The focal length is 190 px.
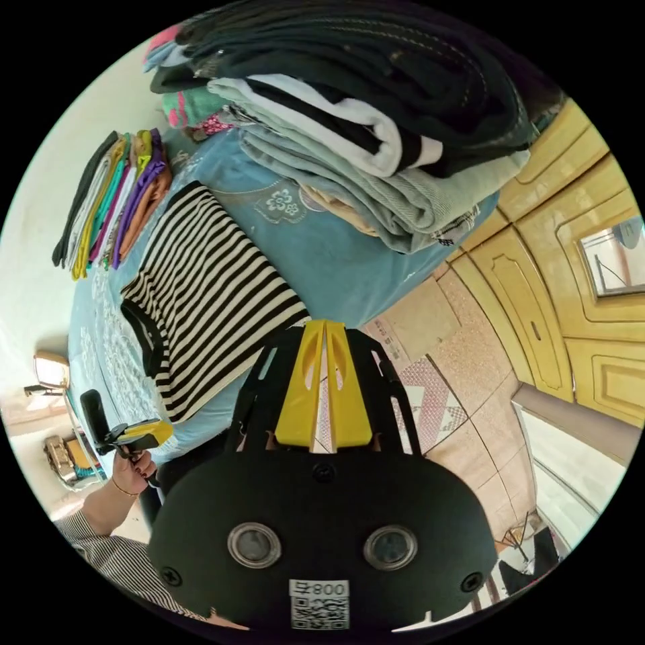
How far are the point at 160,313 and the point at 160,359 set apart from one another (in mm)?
74

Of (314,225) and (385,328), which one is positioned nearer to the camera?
(314,225)

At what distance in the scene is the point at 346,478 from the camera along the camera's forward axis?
0.140 ft

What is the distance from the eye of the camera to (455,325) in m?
0.594

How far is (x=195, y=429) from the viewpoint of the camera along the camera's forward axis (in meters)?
0.253

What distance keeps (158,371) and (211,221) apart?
22.6 centimetres

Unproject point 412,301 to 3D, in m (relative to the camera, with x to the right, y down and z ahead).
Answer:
(0.320, -0.089, 0.620)

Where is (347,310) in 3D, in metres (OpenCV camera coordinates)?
(0.028, -0.018, 0.215)

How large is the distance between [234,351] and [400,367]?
59.7cm

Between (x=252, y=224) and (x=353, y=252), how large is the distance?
0.136 meters

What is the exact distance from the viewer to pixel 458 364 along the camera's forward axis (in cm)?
60.0

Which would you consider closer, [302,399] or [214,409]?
[302,399]

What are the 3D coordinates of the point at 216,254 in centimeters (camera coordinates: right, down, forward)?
(-13.6, -9.3, 20.9)

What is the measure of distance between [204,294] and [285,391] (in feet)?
0.674

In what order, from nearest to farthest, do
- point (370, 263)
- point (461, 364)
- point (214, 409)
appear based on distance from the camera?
1. point (370, 263)
2. point (214, 409)
3. point (461, 364)

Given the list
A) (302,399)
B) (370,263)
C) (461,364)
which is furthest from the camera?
(461,364)

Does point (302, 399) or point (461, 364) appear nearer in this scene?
point (302, 399)

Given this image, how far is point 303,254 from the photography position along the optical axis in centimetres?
20.2

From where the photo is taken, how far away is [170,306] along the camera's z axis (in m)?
0.229

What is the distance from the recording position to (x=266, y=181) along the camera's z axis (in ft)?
0.695

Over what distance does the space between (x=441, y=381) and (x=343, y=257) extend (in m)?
0.664

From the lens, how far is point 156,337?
0.225 metres

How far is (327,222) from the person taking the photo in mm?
196
